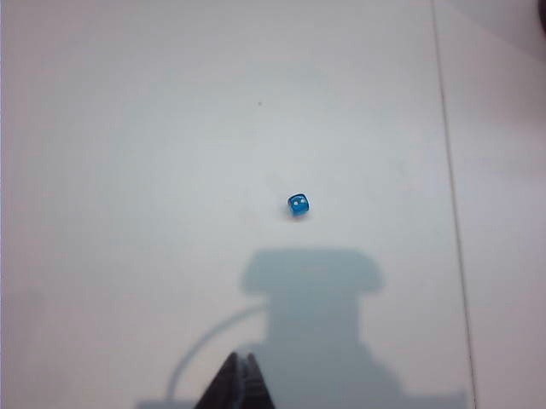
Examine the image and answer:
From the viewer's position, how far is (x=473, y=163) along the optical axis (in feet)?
0.942

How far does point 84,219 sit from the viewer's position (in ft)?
0.849

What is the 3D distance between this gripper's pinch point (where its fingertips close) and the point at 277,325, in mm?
151

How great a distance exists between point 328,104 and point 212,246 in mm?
140

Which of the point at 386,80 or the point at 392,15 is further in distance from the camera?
the point at 392,15

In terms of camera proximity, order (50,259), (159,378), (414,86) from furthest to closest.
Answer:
1. (414,86)
2. (50,259)
3. (159,378)

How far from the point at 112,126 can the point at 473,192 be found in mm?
265

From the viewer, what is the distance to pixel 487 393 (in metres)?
0.233

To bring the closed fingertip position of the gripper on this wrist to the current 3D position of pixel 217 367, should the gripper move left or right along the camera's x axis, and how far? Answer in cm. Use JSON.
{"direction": "left", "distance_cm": 2.7}

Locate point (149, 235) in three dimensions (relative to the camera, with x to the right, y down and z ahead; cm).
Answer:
(-8.5, 2.1, 25.7)

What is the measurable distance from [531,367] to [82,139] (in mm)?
333

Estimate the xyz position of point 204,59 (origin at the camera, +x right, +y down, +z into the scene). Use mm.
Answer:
(-58, -114, 307)

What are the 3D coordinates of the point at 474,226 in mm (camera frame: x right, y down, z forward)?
(136, 16, 270)

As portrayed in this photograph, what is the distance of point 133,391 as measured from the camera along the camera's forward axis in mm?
225

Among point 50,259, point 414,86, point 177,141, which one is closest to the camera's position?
point 50,259

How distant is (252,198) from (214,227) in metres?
0.033

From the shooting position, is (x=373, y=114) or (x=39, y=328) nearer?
(x=39, y=328)

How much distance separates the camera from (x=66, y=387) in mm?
224

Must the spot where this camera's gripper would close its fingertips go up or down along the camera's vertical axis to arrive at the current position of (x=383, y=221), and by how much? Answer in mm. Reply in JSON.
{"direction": "up", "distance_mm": 24}

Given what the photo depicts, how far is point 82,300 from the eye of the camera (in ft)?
0.792

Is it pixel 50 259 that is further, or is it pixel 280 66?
pixel 280 66

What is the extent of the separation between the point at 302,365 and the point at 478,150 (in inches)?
7.89

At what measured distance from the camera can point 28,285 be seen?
243 millimetres

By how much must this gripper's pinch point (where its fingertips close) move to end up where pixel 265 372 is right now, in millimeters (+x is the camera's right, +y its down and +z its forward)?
(2, 64, 136)

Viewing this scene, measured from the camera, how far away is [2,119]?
0.923ft

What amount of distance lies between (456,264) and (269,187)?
0.448 feet

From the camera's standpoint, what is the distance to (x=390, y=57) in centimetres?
31.7
